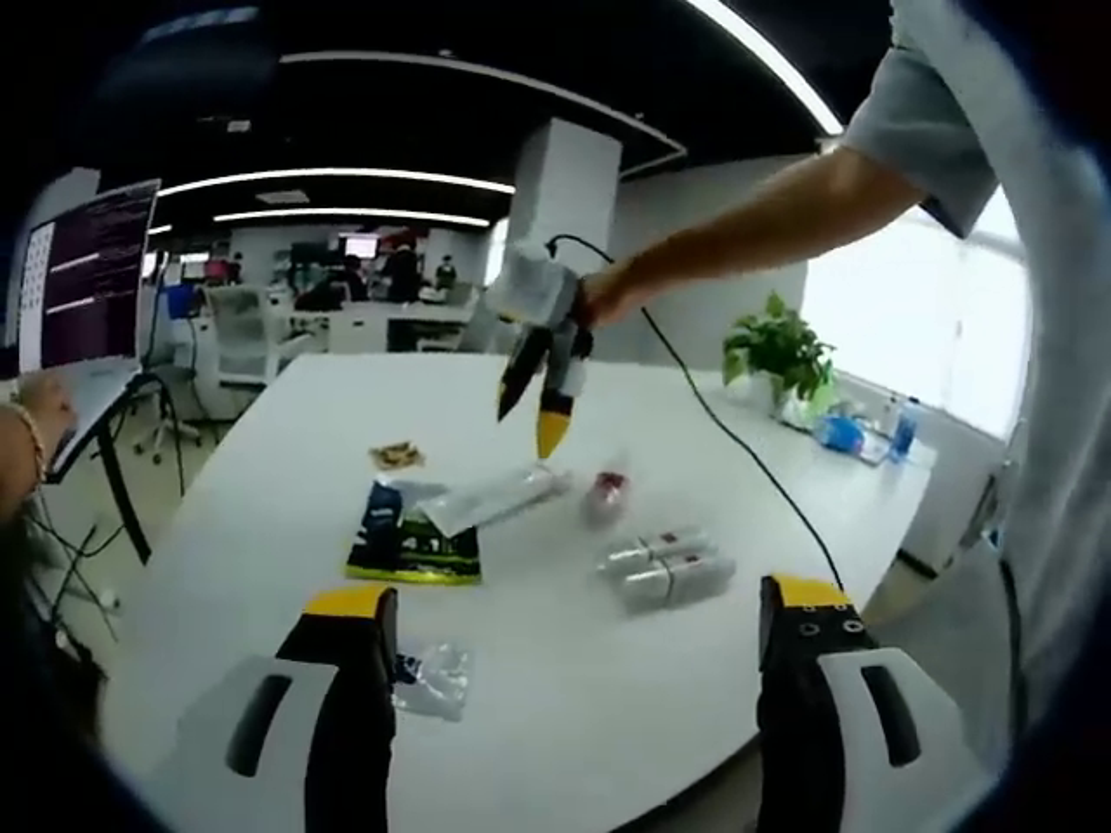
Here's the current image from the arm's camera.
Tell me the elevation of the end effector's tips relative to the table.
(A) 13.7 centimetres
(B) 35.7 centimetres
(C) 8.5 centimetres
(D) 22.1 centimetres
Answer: A
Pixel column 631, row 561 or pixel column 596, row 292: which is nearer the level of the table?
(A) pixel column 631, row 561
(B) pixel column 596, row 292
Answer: A
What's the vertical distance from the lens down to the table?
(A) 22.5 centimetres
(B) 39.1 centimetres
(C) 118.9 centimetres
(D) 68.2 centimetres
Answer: A
